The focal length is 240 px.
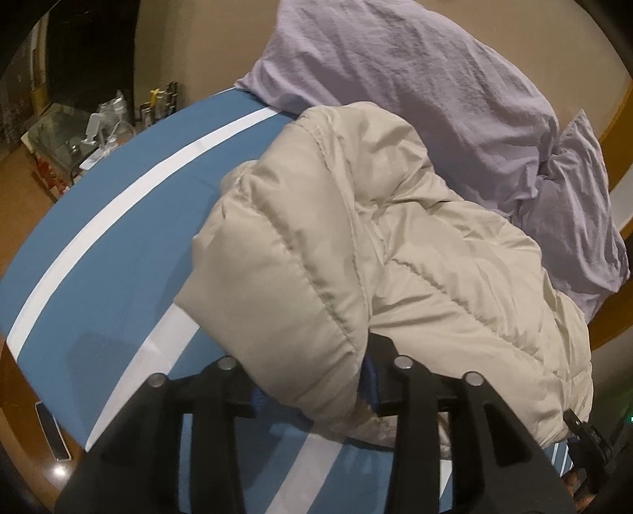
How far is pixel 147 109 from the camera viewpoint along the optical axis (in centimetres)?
52.6

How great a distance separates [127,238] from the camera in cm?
16.7

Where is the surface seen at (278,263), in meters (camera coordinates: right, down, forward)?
(-0.013, 0.001, 0.084)

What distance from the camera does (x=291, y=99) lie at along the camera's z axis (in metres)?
0.333

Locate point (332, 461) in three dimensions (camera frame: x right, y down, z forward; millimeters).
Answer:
(12, 145, 129)

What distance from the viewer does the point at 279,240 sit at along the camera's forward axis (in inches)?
3.40

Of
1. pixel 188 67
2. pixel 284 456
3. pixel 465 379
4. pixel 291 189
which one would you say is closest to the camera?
pixel 465 379

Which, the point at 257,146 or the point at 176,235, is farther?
the point at 257,146

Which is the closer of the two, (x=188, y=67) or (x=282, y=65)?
(x=282, y=65)

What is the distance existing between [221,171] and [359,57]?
0.922 feet

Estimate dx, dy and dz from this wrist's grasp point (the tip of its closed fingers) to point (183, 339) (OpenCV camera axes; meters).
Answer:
(-0.093, 0.022, 0.016)

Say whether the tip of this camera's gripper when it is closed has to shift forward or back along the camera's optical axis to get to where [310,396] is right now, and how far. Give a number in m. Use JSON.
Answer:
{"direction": "back", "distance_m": 0.041}

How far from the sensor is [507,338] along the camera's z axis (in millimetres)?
128

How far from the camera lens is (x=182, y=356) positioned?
141mm

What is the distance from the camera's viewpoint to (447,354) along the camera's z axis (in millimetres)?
124

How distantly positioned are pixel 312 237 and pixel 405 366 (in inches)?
2.26

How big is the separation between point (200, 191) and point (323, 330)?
0.206m

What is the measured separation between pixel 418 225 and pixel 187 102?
0.823m

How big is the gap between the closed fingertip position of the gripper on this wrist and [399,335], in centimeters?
5.0

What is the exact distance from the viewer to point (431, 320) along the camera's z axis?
13.6 cm

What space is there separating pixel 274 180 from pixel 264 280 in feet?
0.134

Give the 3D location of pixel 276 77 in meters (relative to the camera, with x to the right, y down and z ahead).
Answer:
(-0.066, -0.307, 0.323)

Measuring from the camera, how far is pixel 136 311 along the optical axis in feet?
0.469

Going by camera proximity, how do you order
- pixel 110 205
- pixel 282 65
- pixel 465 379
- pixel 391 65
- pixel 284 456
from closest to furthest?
1. pixel 465 379
2. pixel 284 456
3. pixel 110 205
4. pixel 391 65
5. pixel 282 65

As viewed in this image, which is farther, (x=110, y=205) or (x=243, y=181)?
(x=110, y=205)

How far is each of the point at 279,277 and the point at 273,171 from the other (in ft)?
0.146

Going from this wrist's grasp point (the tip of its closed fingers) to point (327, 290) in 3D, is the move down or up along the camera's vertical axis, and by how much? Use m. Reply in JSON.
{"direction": "up", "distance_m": 0.024}
